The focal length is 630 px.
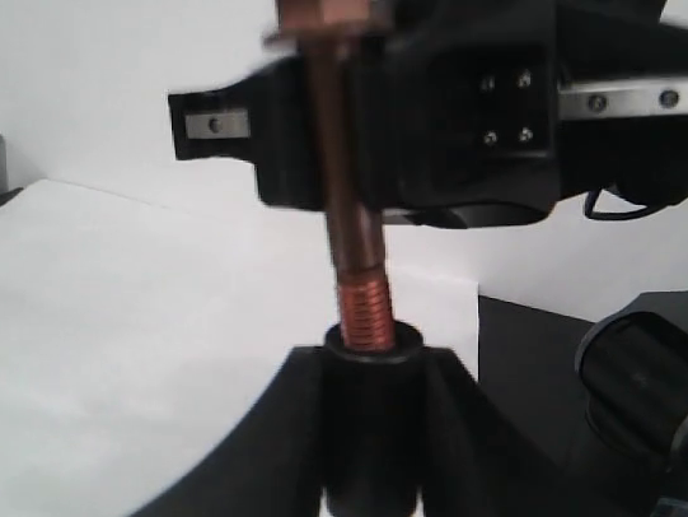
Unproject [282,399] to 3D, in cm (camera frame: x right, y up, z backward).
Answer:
(-0.9, -2.1, -9.5)

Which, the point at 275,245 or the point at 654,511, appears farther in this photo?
the point at 275,245

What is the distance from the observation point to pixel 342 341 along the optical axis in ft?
0.363

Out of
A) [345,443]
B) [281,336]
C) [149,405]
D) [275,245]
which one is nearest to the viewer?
[345,443]

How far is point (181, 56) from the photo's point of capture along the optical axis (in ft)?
2.213

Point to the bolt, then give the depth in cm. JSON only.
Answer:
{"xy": [340, 189], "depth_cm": 10.8}

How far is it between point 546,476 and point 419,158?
0.217ft

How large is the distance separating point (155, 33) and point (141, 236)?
22.1 cm

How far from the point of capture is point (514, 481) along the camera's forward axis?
0.242 ft

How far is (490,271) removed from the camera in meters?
0.739

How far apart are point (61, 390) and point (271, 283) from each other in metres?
0.233

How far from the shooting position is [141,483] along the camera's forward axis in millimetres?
463

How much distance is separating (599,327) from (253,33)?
0.442 m

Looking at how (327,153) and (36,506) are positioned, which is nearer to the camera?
(327,153)

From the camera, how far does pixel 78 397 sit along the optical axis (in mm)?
510

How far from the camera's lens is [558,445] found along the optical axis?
0.546 meters

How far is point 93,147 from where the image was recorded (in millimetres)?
752

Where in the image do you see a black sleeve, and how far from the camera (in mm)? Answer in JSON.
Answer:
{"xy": [371, 437], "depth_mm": 108}

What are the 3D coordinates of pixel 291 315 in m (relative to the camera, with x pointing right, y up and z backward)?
(-0.052, -0.057, -0.640)
